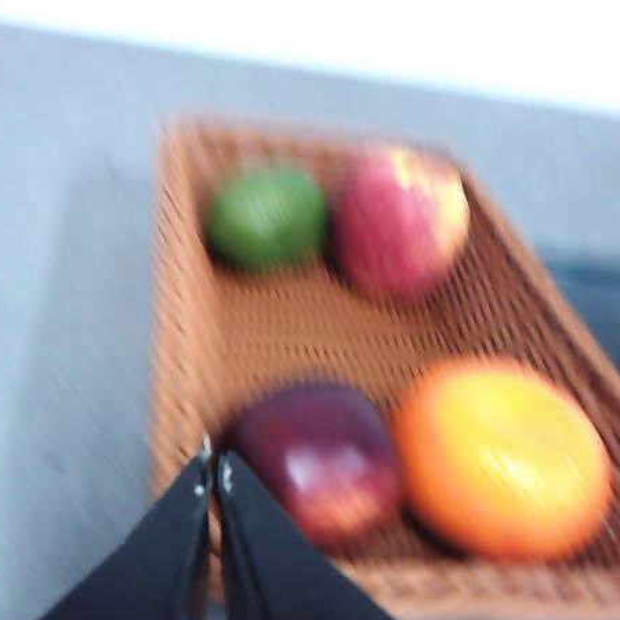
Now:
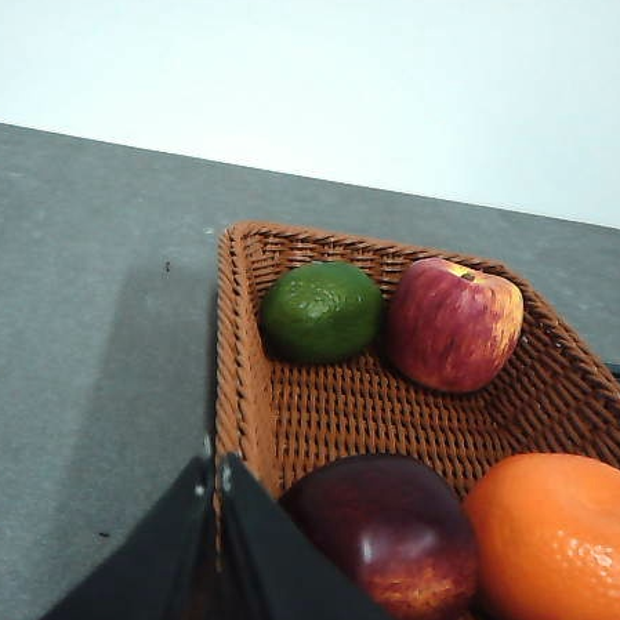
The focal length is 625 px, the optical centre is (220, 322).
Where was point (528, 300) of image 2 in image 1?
[473, 200]
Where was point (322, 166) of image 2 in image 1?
[274, 43]
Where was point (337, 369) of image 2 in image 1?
[284, 282]
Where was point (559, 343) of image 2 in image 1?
[500, 246]
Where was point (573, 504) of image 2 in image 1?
[494, 421]
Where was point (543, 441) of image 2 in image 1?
[478, 342]
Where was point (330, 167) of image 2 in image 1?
[283, 44]
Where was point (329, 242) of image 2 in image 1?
[275, 143]
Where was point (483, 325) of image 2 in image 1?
[426, 233]
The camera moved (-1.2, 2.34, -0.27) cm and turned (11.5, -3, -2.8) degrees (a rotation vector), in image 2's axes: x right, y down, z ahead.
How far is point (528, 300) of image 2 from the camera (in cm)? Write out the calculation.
In image 1: (473, 200)
Lens distortion: small
With the camera's turn undone = (473, 200) rotated by (-11.5, 3, 2.8) degrees = (510, 339)
Disparity in y = 339 - 300 = 39 px
Pixels from centre = 339 - 322 = 17 px
Depth = (focal length * move down - pixels from centre * move ahead) / disparity = (625 * 2.34 - 17 * (-0.27)) / 39 = (1462.5 - (-4.59)) / 39 = 1467.09 / 39 = 37.6 cm
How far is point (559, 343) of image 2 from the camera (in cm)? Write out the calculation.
In image 1: (500, 246)
Lens distortion: small
With the camera's turn undone = (500, 246) rotated by (-11.5, 3, 2.8) degrees = (540, 386)
Disparity in y = 386 - 343 = 43 px
Pixels from centre = 386 - 322 = 64 px
Depth = (focal length * move down - pixels from centre * move ahead) / disparity = (625 * 2.34 - 64 * (-0.27)) / 43 = (1462.5 - (-17.28)) / 43 = 1479.78 / 43 = 34.4 cm
